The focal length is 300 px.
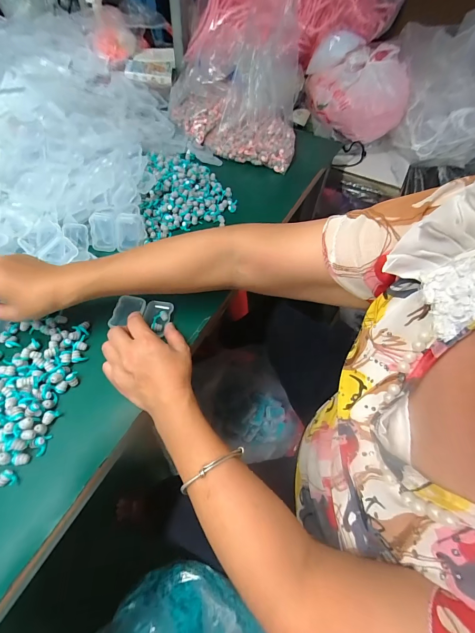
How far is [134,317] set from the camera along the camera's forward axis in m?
0.362

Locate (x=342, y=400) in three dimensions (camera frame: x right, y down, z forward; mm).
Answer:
(108, 87, 310)

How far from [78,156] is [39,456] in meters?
0.491

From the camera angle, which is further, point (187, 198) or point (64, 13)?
point (64, 13)

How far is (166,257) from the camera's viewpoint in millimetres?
338

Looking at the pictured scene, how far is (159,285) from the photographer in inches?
13.87

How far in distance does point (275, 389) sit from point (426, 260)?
0.675 meters

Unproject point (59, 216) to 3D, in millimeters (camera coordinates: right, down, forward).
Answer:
(-273, -153, 461)

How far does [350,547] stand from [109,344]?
31.4 centimetres

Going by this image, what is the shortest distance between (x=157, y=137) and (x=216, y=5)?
0.361 m

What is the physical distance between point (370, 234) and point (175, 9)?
3.044ft

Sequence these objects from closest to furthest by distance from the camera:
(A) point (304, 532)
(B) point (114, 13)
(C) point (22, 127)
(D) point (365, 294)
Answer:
(A) point (304, 532)
(D) point (365, 294)
(C) point (22, 127)
(B) point (114, 13)

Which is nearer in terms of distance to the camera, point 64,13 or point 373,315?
point 373,315

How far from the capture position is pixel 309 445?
413mm

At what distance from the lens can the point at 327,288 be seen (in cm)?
31.1

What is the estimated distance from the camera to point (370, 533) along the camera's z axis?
0.752ft

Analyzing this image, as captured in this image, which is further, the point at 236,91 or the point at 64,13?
the point at 64,13

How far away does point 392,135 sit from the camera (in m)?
0.855

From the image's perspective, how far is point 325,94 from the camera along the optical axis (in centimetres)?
76.4

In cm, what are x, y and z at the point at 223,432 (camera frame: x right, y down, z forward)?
(-3.7, 29.8, 77.6)

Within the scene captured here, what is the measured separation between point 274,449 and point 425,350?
604 millimetres

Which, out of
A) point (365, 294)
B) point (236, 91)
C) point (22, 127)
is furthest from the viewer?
point (236, 91)

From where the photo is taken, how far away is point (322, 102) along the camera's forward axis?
765 millimetres
